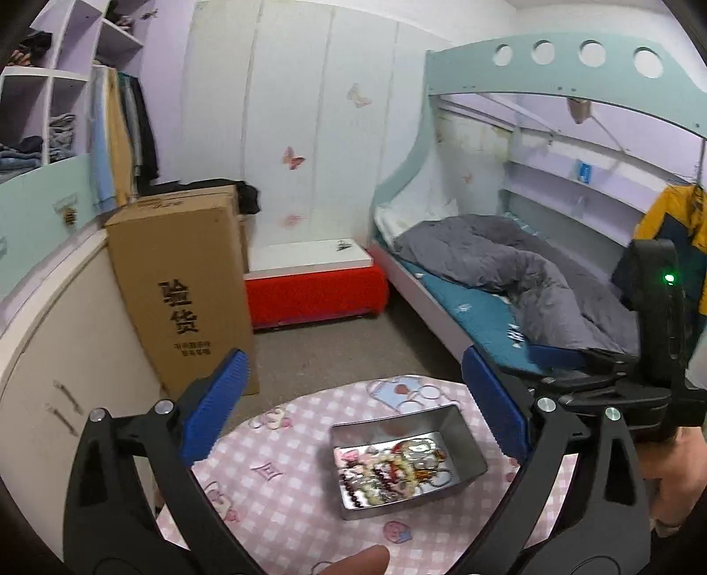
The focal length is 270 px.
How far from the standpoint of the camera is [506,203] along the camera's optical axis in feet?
6.507

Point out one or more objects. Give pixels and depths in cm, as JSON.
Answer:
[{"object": "grey metal tin", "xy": [469, 438], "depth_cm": 23.1}, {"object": "tall cardboard box", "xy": [186, 288], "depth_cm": 75.5}, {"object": "pink checked cloth", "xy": [283, 469], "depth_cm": 23.8}, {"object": "red bench", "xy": [314, 292], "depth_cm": 135.6}]

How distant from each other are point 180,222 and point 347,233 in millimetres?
1113

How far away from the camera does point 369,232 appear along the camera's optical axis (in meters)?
1.701

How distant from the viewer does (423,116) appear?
143.3 cm

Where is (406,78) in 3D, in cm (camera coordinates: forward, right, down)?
(129.3, 29.9, -114.5)

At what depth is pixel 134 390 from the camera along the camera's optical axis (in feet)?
2.134

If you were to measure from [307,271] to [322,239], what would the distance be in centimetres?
34.9

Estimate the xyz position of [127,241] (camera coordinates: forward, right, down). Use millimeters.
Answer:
(604, -687, -97)

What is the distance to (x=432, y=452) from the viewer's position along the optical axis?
26.3 centimetres

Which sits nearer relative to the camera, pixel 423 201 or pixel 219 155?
pixel 219 155

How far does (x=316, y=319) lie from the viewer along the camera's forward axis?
4.779 feet

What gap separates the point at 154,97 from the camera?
32.27 inches

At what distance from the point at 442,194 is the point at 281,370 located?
1471mm

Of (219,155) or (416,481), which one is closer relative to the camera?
(416,481)

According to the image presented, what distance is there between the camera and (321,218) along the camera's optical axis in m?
1.557

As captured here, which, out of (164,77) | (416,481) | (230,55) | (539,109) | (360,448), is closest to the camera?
(416,481)

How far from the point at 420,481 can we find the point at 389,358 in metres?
1.139
